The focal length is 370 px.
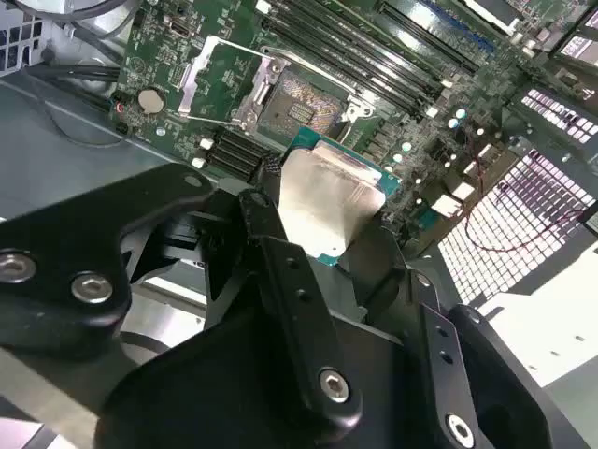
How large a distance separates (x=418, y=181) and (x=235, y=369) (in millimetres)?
301

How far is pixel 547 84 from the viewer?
251mm

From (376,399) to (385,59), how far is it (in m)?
0.268

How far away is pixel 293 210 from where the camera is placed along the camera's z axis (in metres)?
0.149

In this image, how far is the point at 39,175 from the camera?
0.786ft

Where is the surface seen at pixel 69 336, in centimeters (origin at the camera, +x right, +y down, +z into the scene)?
(-3.4, 1.7, 5.5)

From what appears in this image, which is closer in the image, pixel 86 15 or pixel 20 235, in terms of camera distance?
pixel 20 235

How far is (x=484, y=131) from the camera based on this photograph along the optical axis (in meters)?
0.310

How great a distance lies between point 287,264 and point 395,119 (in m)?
0.260

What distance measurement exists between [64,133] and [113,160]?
0.040m

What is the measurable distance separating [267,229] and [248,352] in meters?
0.037

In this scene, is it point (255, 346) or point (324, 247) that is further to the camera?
point (324, 247)

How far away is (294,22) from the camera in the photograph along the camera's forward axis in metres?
0.268

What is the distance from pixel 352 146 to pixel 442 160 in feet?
0.269

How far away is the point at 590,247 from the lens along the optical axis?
210 millimetres

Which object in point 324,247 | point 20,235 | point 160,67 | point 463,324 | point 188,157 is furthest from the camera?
point 188,157

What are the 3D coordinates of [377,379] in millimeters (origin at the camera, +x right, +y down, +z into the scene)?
(17, 32, 77)

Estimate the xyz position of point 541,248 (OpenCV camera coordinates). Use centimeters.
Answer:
(16.0, 1.7, 24.0)

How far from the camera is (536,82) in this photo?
271 millimetres

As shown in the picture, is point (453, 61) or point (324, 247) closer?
point (324, 247)

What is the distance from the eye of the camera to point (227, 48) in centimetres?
28.2

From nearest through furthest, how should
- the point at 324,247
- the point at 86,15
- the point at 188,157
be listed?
the point at 324,247 < the point at 86,15 < the point at 188,157

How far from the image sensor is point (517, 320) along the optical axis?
0.248 metres
